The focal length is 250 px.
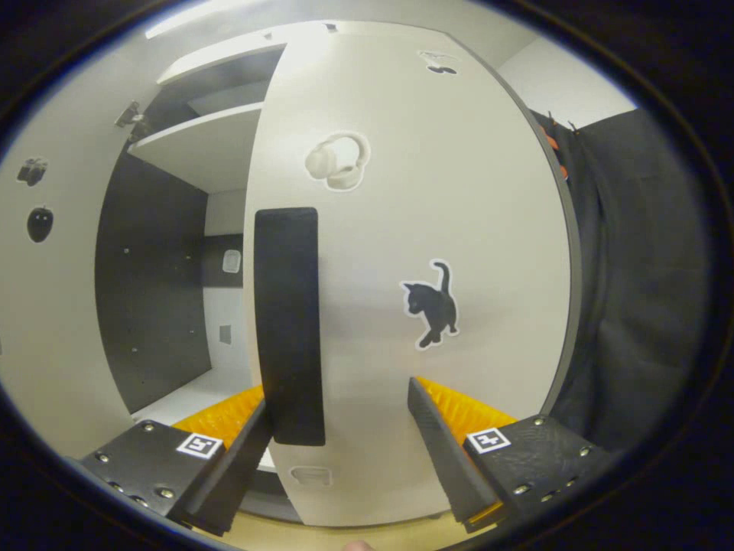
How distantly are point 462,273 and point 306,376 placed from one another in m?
0.118

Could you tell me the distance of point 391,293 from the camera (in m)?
0.148

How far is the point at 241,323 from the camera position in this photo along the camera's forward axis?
394 mm

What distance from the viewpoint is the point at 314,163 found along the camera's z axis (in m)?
0.148

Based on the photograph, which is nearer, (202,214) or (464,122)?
(464,122)

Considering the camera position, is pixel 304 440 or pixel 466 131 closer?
pixel 304 440

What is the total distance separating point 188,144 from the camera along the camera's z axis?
21.4cm

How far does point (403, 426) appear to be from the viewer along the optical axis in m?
0.146

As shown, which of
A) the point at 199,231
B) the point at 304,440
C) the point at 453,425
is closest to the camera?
the point at 453,425

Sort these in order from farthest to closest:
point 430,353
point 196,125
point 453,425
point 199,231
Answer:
point 199,231 → point 196,125 → point 430,353 → point 453,425

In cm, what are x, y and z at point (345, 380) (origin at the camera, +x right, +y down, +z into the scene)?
(-1.3, 7.7, 14.5)

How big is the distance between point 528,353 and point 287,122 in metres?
0.280

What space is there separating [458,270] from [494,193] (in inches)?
2.99

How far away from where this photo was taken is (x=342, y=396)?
14.4 cm

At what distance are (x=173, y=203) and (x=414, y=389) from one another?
42.9 centimetres

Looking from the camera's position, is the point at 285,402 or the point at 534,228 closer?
the point at 285,402

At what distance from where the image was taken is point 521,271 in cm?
15.6

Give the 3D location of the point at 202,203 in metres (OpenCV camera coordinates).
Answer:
(-0.312, -0.161, 0.373)

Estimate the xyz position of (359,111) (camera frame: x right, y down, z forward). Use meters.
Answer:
(-0.001, -0.147, 0.152)

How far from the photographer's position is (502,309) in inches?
6.06

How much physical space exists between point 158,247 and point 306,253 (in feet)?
1.014

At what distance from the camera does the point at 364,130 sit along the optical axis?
0.496 feet

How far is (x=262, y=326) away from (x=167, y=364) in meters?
0.308
